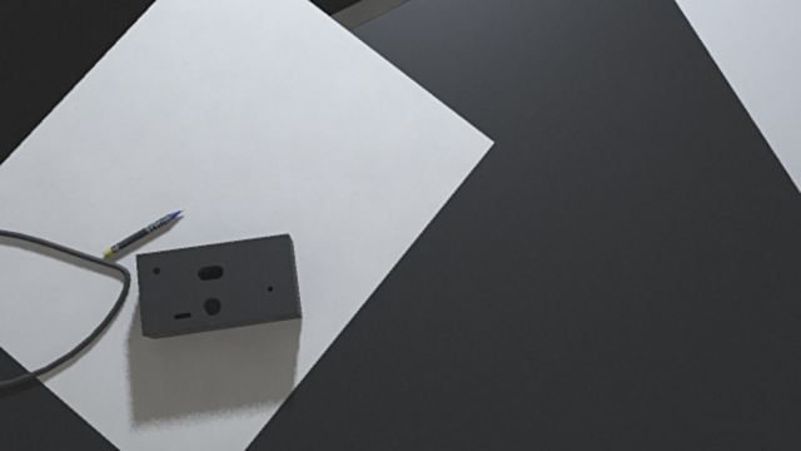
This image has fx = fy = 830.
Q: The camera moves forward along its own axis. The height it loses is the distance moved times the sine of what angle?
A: 78 degrees
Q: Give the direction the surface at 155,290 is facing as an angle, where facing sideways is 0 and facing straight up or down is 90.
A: 90 degrees
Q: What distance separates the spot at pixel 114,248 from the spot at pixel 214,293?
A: 13.8 centimeters
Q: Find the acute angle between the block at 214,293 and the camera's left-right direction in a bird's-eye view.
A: 8 degrees
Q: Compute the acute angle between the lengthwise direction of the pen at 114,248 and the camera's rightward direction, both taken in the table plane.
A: 32 degrees
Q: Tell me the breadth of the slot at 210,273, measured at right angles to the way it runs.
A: 1.5 centimeters
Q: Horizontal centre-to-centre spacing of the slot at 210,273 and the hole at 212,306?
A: 3.5 centimeters
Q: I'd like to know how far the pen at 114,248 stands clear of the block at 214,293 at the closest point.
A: 2.6 centimeters
